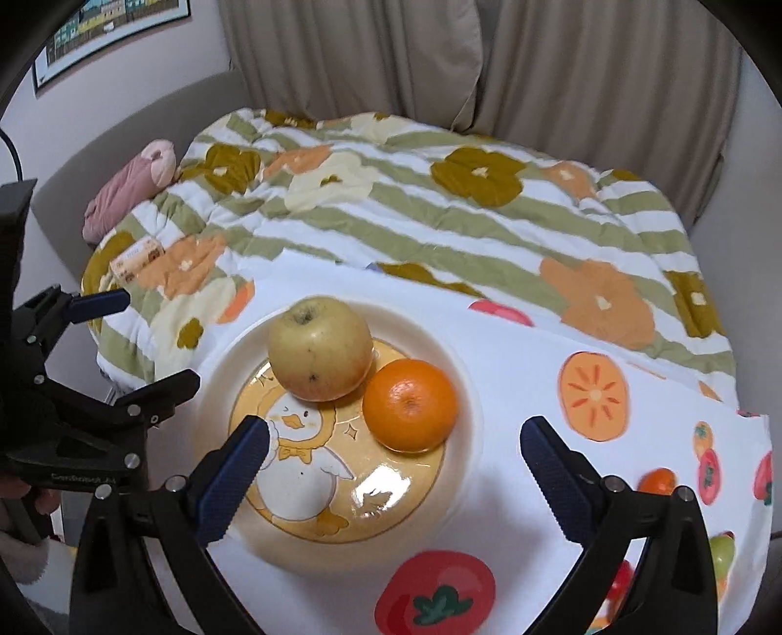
- How wide is the apple from the gripper's point of view?
1) 6.9 cm 2) 1.8 cm 3) 3.6 cm
- 1
- Before I do anything, I need to know how wide the orange is.
1) 10.7 cm 2) 5.7 cm
- 2
- Which of the white fruit-print cloth and the orange is at the front, depth-wise?
1) the orange 2) the white fruit-print cloth
- 1
- So how far away from us is the plate in this picture?
1) 18.6 cm 2) 8.1 cm 3) 12.3 cm
- 1
